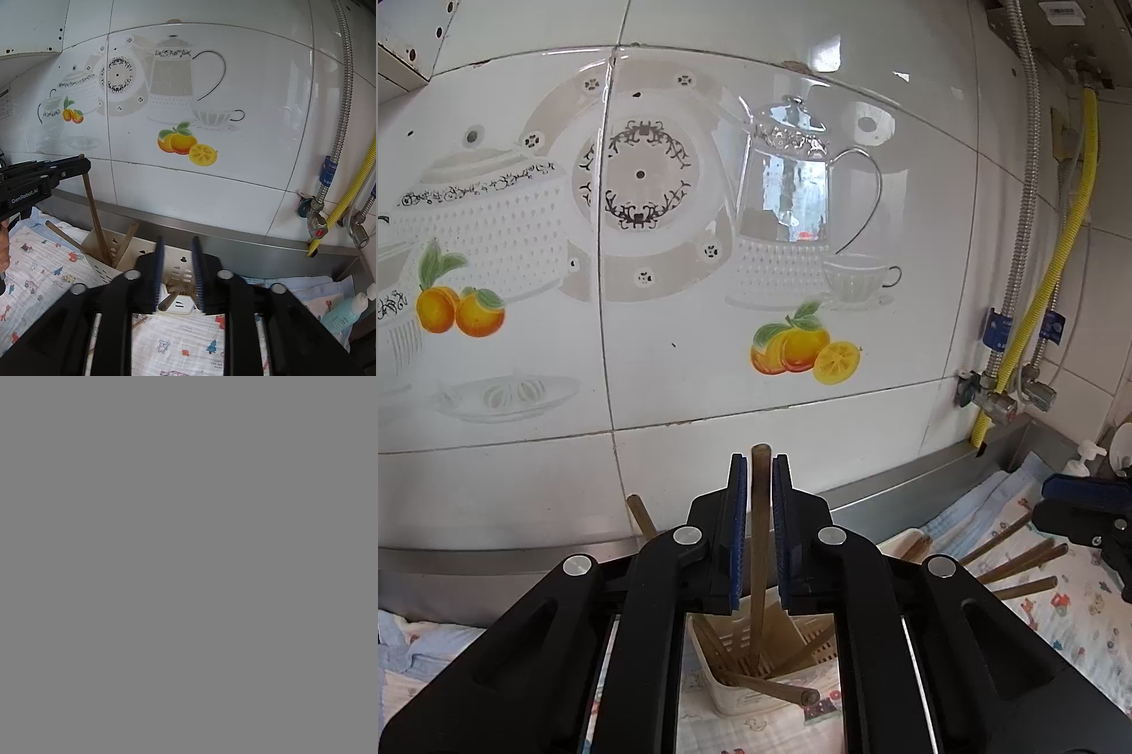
Tell me how far it is between the spot at (239, 106) and the ledge at (234, 240). In millimeters, please. Tell me briefly. About 237 mm apart.
At what distance from the camera does the smooth cream plastic utensil holder at (106, 269) appear? In millimeters, please. Tell me briefly. About 222 mm.
depth from camera for the ledge at (234, 240)
In millimeters, please. Tell me briefly. It's 324 mm away.
Depth estimate for the spot at (266, 119), please. In millimeters, please. Tell me briefly. 233 mm.
Distance from camera to the spot at (216, 236): does it exceed 580 mm? Return a boolean. false
